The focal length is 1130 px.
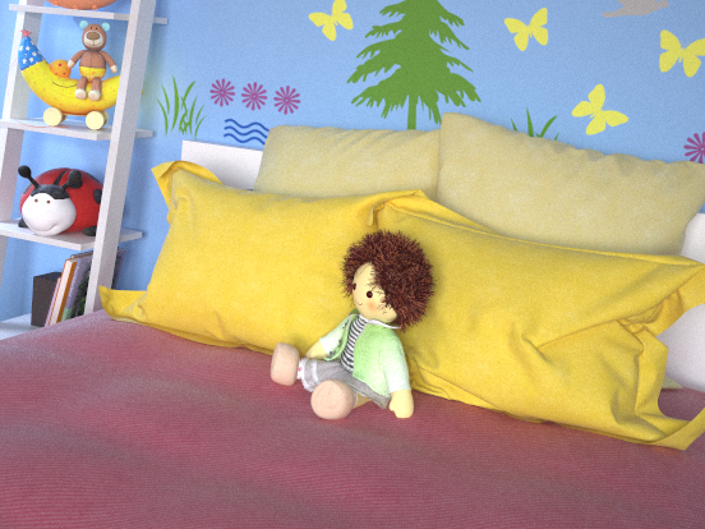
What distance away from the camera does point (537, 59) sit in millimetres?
2680

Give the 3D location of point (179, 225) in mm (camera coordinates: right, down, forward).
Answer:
(-370, -83, 2394)

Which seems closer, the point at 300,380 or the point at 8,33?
the point at 300,380

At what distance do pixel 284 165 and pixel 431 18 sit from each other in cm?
52

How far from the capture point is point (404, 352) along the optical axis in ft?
7.05

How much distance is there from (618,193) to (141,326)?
1.03 meters

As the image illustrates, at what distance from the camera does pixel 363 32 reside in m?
2.83

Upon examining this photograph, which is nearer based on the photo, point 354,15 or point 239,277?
point 239,277

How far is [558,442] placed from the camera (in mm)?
1961

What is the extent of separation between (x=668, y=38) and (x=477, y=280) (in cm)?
85

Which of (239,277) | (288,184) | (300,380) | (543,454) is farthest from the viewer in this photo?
(288,184)

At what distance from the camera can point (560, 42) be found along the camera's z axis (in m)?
2.65

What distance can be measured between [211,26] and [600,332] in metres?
1.46

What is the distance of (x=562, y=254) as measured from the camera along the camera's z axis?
83.3 inches

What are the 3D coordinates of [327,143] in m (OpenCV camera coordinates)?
(-0.06, -0.28, 2.64)

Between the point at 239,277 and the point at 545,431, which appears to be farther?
the point at 239,277

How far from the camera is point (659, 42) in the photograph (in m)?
2.57

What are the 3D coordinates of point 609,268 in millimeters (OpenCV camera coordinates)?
(458, 7, 2079)

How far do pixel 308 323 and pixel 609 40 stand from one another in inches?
39.0

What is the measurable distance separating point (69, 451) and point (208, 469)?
208mm

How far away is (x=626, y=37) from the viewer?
2.60 m

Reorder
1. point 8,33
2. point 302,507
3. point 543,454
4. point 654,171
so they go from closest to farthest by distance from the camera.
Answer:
point 302,507, point 543,454, point 654,171, point 8,33

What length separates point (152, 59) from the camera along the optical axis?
10.1ft
